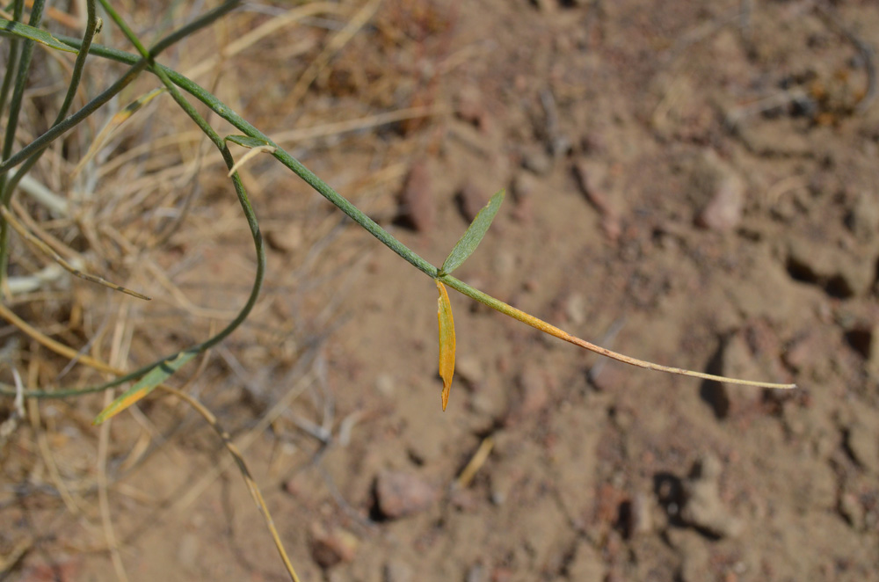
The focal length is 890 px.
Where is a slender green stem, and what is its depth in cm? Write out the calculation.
Position in the image: (277, 155)
Edges: (61, 36), (435, 268)
Apparent size = √((435 − 61)² + (268 − 36)²) = 440 px
True size ≈ 7.6 cm
Depth = focal length × true size ÷ apparent size = 890 × 7.6 ÷ 440 = 15.4 cm
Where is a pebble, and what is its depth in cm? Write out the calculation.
Position in the image: (717, 193)
Edges: (708, 150), (725, 231)
Apparent size = √((725 − 708)² + (231 − 150)²) = 83 px
True size ≈ 2.9 cm
Depth = focal length × true size ÷ apparent size = 890 × 2.9 ÷ 83 = 31.1 cm
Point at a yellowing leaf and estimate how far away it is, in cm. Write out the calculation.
Position in the image: (446, 341)
Edges: (439, 280), (445, 409)
Apparent size = √((445 − 439)² + (409 − 280)²) = 129 px
True size ≈ 2.2 cm
Depth = focal length × true size ÷ apparent size = 890 × 2.2 ÷ 129 = 15.2 cm
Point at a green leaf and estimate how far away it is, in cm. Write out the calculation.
Position in the image: (145, 385)
Edges: (92, 423), (193, 350)
Apparent size = √((193 − 92)² + (423 − 350)²) = 125 px
True size ≈ 2.6 cm
Depth = focal length × true size ÷ apparent size = 890 × 2.6 ÷ 125 = 18.5 cm
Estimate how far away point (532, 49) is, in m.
0.36
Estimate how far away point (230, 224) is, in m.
0.33
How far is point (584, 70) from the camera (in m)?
0.35
